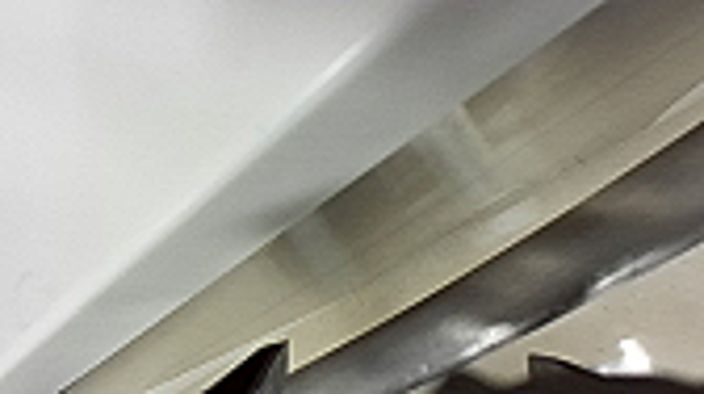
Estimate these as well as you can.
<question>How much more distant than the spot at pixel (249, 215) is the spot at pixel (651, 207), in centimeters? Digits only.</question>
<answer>3.2</answer>
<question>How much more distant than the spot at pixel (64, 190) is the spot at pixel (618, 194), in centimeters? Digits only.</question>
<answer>3.1</answer>
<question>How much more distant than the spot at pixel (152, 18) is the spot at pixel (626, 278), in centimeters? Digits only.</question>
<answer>4.8</answer>
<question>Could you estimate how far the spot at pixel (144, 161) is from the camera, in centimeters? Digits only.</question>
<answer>9.4</answer>
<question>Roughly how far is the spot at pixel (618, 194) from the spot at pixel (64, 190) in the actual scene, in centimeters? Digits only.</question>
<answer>18.3</answer>
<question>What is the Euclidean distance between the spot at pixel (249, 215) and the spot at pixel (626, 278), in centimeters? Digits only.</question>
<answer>12.9</answer>
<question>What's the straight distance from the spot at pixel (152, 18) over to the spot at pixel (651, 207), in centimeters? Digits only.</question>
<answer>16.1</answer>
